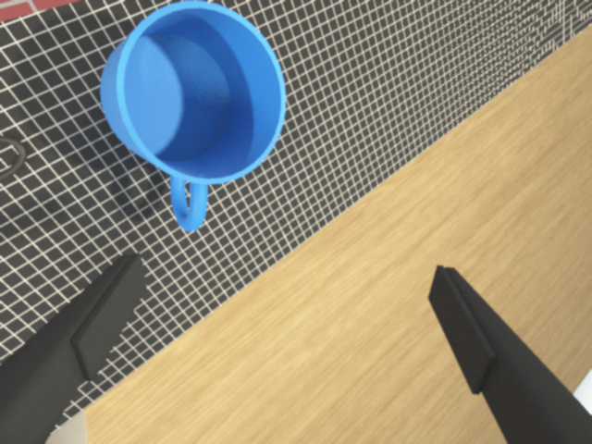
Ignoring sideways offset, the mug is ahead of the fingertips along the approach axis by 17cm.
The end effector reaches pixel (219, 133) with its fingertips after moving 6cm left, 0cm up and 17cm forward.
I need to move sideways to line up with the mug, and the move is 7cm left.
